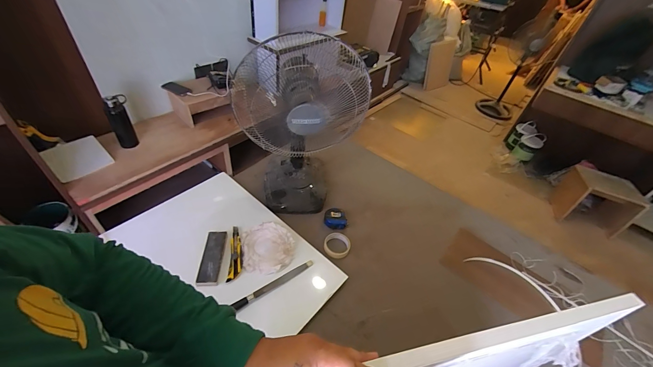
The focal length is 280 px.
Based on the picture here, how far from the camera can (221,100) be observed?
1.656 m

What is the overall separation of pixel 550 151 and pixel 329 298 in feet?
7.450

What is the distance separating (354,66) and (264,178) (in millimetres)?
569

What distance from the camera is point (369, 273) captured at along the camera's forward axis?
0.940 meters

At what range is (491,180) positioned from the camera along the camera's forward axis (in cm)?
214.9

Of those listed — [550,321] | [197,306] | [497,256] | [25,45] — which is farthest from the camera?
[25,45]

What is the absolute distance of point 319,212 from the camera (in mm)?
1059

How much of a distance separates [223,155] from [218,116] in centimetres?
26.5

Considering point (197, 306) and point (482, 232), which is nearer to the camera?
point (197, 306)

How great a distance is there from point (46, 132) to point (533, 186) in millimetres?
3080

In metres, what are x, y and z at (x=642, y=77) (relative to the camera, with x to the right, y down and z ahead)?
(2.038, -0.682, 1.816)

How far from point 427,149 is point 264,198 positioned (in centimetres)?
178.6

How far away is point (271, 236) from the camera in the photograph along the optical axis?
90.7 cm

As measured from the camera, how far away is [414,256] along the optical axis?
997 mm

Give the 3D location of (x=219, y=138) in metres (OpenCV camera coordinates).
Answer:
(-0.624, -0.264, 1.647)

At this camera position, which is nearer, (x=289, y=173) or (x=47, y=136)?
(x=289, y=173)

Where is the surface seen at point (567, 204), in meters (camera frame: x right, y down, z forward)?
(1.584, 0.141, 1.849)

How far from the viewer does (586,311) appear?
441mm

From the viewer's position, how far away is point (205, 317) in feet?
1.082

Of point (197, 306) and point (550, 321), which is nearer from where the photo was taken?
point (197, 306)

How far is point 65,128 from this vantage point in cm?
137.6

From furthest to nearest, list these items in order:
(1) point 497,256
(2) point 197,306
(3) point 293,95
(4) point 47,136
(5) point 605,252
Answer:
(5) point 605,252
(4) point 47,136
(1) point 497,256
(3) point 293,95
(2) point 197,306

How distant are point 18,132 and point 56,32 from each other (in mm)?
434
